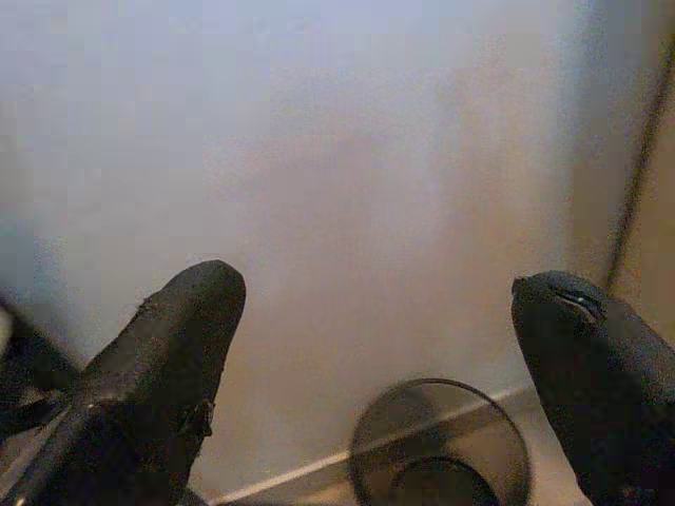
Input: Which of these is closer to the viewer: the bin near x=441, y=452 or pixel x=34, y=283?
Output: pixel x=34, y=283
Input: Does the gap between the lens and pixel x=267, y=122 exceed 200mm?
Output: Yes
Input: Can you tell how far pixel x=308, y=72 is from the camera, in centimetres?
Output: 40.2
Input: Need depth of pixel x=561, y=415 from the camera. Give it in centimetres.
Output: 8.1
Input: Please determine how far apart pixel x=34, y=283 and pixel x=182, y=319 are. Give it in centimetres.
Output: 46.0
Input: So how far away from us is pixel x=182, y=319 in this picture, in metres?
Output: 0.073
